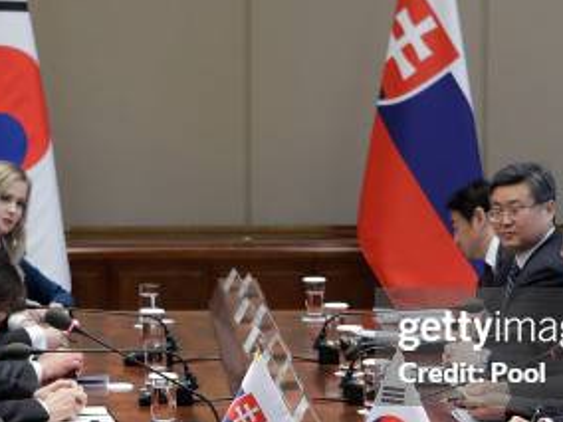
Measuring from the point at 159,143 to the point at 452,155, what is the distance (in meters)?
1.76

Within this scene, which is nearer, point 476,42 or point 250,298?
point 250,298

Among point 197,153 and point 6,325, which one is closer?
point 6,325

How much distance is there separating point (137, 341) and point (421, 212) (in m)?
3.31

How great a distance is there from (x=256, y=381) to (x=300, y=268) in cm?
783

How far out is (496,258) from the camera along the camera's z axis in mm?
11036

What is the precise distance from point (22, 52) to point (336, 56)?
6.13 feet

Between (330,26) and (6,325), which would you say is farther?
(330,26)

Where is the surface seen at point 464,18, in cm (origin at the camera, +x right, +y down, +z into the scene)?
(87, -91, 1455)

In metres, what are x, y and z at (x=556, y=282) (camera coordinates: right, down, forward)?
(0.86, 0.22, 9.61)

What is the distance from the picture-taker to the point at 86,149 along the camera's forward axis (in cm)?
1444

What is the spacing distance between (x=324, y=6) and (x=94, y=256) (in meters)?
1.79

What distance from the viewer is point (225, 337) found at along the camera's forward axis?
9.72 metres

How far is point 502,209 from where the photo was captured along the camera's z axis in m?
9.99

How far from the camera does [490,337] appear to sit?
31.9 feet

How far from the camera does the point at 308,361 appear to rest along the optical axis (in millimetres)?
9567

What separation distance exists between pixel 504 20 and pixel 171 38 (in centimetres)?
158

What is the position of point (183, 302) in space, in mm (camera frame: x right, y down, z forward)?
(-434, 404, 13592)

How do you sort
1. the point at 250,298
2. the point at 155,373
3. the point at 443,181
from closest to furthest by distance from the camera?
the point at 155,373 → the point at 250,298 → the point at 443,181

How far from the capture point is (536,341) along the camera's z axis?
9403 millimetres

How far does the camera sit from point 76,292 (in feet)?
44.6

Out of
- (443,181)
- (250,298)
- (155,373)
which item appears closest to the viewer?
(155,373)

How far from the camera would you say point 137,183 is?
14.5m
